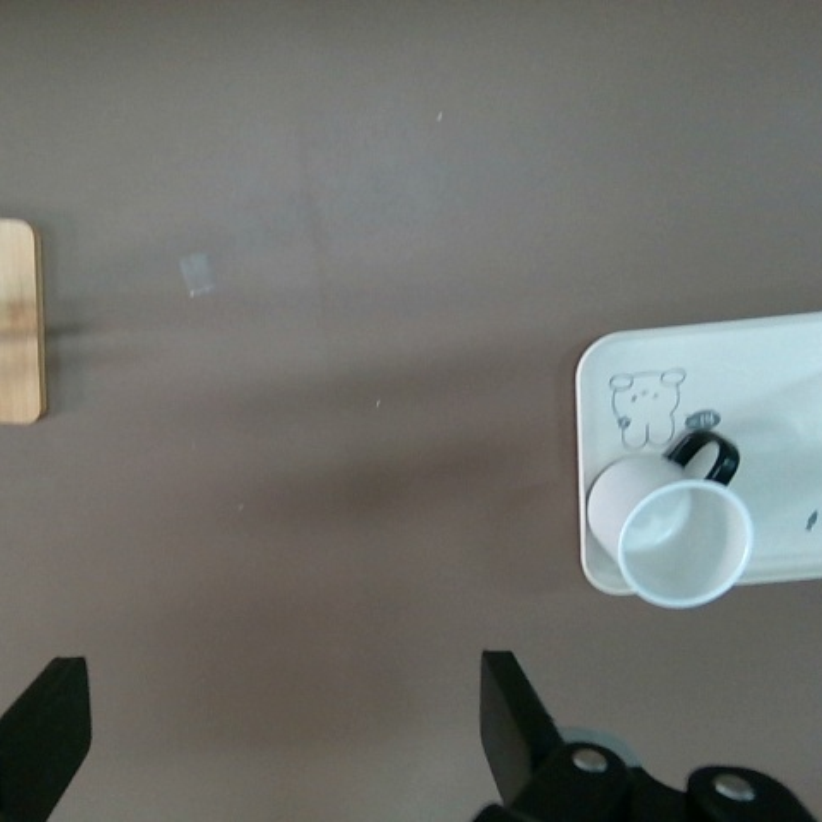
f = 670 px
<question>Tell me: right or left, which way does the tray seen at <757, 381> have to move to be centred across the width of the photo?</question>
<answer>left</answer>
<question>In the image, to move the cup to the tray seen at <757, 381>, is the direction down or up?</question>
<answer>up</answer>
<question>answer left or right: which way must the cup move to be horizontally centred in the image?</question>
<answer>left</answer>
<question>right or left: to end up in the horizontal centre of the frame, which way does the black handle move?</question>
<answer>left</answer>
